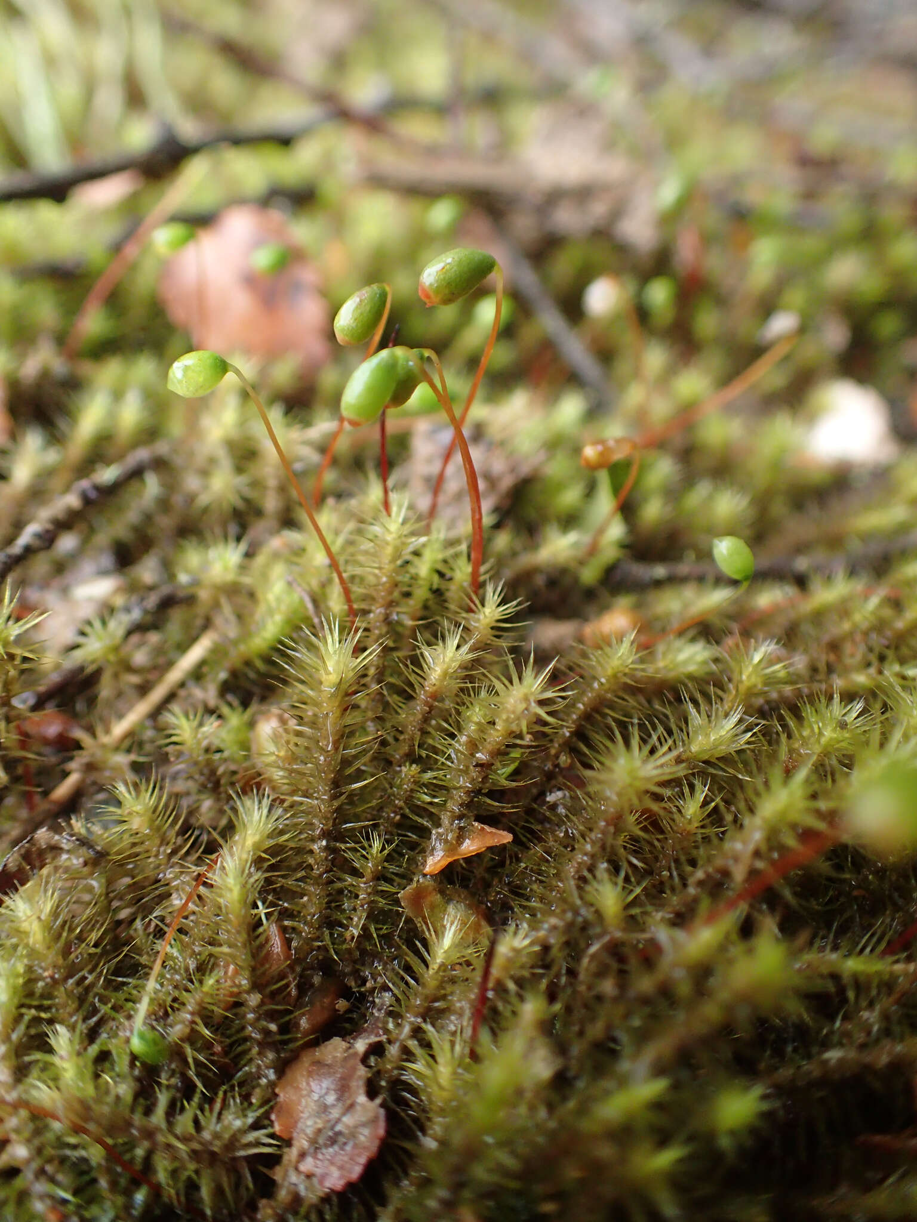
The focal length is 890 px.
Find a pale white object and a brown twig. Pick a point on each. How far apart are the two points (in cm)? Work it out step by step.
Pale white object: pixel (851, 425), depth ≈ 4.9 cm
Brown twig: pixel (289, 79), depth ≈ 5.3 cm
Difference across the image ≈ 3.8 cm
Depth difference = 5.3 − 4.9 = 0.4 cm
Straight-line distance = √(difference across the image² + depth difference²) = √(3.8² + 0.4²) = 3.8 cm
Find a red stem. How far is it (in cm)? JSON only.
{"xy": [298, 494], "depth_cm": 3.2}
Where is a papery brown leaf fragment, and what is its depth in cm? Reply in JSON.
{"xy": [247, 292], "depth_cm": 4.5}
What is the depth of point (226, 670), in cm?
3.3
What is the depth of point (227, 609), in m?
0.034
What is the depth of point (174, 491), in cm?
3.8
